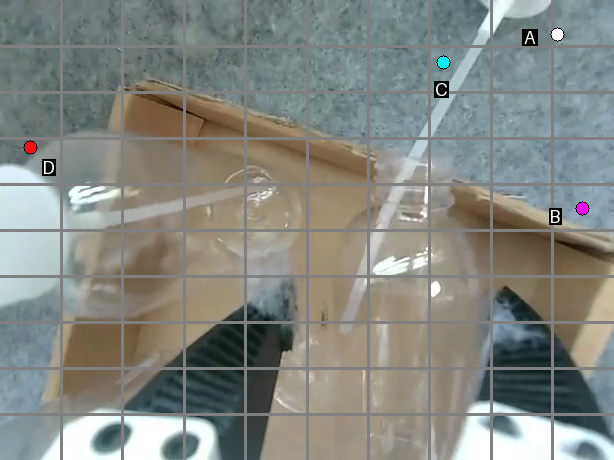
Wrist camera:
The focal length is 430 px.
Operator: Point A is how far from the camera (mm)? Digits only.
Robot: 135
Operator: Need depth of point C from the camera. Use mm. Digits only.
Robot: 146
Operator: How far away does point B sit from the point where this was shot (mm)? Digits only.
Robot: 137
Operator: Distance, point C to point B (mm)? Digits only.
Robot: 65
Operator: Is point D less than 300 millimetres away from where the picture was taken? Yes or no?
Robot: Yes
